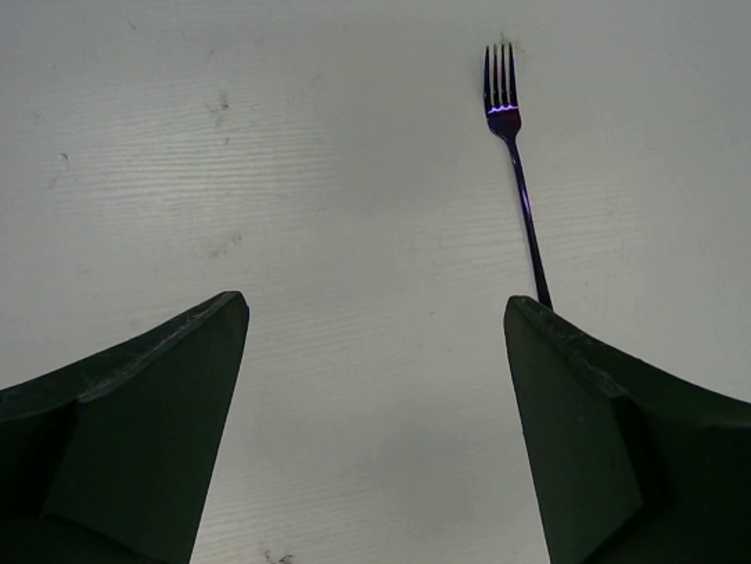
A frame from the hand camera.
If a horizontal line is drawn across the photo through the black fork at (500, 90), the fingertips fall below it.
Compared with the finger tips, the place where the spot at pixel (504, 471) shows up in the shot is lower.
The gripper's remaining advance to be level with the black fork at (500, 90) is 22.4 cm.
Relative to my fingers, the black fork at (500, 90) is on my right.
